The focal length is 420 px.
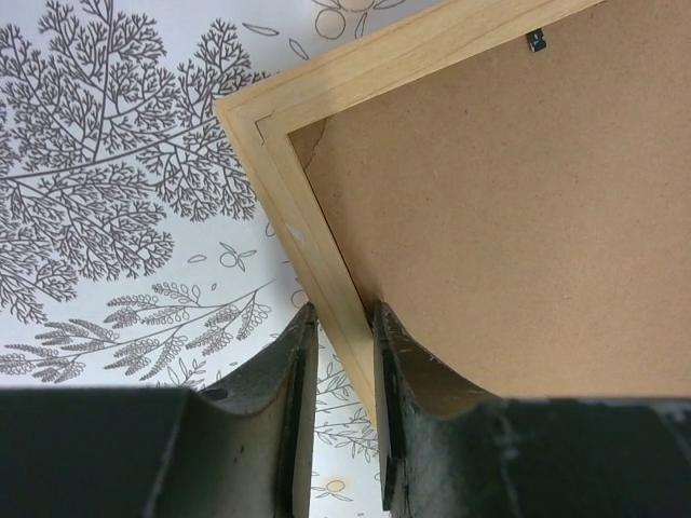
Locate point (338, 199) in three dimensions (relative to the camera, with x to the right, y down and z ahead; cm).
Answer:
(-0.4, -2.0, 13.9)

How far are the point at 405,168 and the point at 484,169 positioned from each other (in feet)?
0.09

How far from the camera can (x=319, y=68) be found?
0.11 m

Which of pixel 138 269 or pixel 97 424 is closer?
pixel 97 424

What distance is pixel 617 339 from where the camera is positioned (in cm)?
17.1

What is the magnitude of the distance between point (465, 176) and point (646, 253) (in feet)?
0.25

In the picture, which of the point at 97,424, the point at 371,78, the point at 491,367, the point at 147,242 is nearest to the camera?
the point at 97,424

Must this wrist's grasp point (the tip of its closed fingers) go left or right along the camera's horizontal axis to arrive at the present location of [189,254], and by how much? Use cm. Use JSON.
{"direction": "left", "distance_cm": 5.4}

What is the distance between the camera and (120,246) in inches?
5.64

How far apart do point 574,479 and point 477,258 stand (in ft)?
0.41

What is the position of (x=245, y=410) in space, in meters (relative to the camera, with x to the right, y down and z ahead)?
(-0.008, 0.012, 0.033)

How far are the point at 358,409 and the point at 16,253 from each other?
0.15 metres

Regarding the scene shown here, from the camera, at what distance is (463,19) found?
111 millimetres

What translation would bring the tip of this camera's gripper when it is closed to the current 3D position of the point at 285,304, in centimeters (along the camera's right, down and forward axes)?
(-2.3, -0.3, 0.8)

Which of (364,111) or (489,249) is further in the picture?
(489,249)

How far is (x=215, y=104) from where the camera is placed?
12.6 cm

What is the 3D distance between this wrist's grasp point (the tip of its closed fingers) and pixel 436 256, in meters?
0.04

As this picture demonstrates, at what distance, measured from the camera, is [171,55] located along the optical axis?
12.0cm

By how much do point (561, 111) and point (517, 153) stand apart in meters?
0.02

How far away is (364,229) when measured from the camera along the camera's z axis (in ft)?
0.47

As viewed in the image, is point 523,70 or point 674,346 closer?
point 523,70

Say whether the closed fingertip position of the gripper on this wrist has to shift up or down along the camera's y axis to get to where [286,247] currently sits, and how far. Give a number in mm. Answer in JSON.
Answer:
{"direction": "up", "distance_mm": 24}

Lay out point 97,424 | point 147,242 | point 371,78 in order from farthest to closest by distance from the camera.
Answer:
point 147,242
point 371,78
point 97,424

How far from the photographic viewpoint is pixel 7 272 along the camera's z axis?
0.14m

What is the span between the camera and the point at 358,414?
0.137 ft

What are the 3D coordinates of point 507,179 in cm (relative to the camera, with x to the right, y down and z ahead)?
(5.2, -2.7, 14.0)
